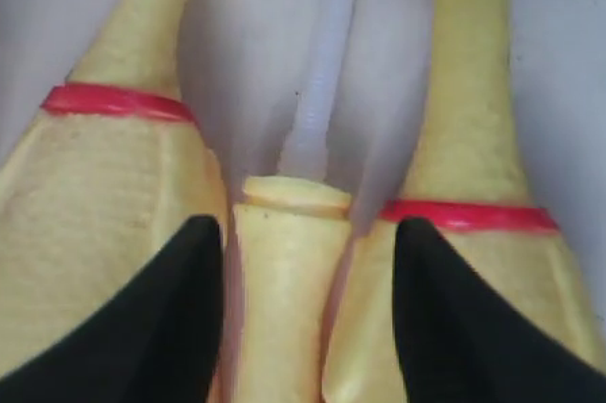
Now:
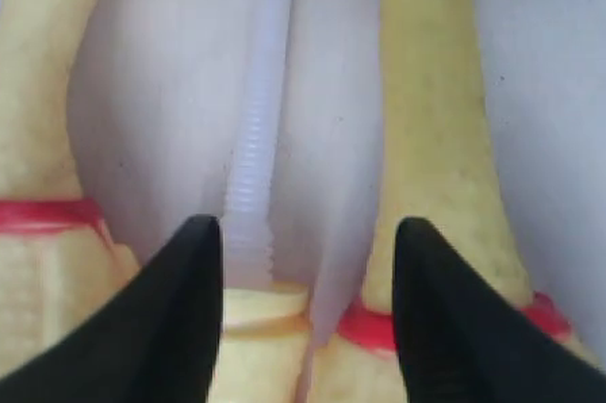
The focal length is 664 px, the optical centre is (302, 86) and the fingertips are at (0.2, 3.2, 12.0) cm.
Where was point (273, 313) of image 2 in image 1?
[326, 202]
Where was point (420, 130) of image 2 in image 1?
[459, 73]
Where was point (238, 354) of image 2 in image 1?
[297, 227]
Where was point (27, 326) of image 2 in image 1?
[148, 184]
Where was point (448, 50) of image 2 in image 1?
[487, 18]
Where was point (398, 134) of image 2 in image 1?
[441, 74]
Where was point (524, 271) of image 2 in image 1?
[527, 182]
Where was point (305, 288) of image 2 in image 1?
[350, 192]
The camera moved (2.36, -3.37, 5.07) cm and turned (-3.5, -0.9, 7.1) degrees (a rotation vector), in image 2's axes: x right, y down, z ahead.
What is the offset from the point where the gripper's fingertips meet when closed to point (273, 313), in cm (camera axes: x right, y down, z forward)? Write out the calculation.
Same point in image 1: (326, 202)
Lens distortion: small
Without the rotation = (326, 202) rotated by (3.5, 0.9, -7.1) degrees = (348, 156)
Disparity in y = 156 - 313 = -157 px
Pixels from centre = 156 - 86 = 70 px
Depth = (focal length × move down - pixels from centre × move ahead) / disparity = (664 × (-3.37) - 70 × 5.07) / (-157) = (-2237.68 - 354.9) / (-157) = -2592.58 / (-157) = 16.5 cm
Right of the camera = (x - centre x) × depth / focal length = (273 - 302) × 16.5 / 664 = -0.7 cm
Down from the camera = (y - centre y) × depth / focal length = (313 - 86) × 16.5 / 664 = 5.6 cm
From the fingertips = (right, down, depth) - fingertips = (-0.7, 5.6, 16.5) - (0.2, 3.2, 12.0) = (-0.9, 2.4, 4.5) cm
Would the fingertips close on that exact spot? no
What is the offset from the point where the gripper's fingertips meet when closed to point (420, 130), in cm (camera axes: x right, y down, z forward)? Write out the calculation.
Same point in image 1: (459, 73)
Lens distortion: small
Without the rotation = (459, 73) rotated by (3.5, 0.9, -7.1) degrees = (465, 12)
Disparity in y = 12 - 130 = -118 px
Pixels from centre = 12 - 86 = -74 px
Depth = (focal length × move down - pixels from centre × move ahead) / disparity = (664 × (-3.37) - (-74) × 5.07) / (-118) = (-2237.68 - (-375.18)) / (-118) = -1862.5 / (-118) = 15.8 cm
Right of the camera = (x - centre x) × depth / focal length = (420 - 302) × 15.8 / 664 = 2.8 cm
Down from the camera = (y - centre y) × depth / focal length = (130 - 86) × 15.8 / 664 = 1.0 cm
From the fingertips = (right, down, depth) - fingertips = (2.8, 1.0, 15.8) - (0.2, 3.2, 12.0) = (2.6, -2.2, 3.8) cm
Would the fingertips close on that exact spot? no
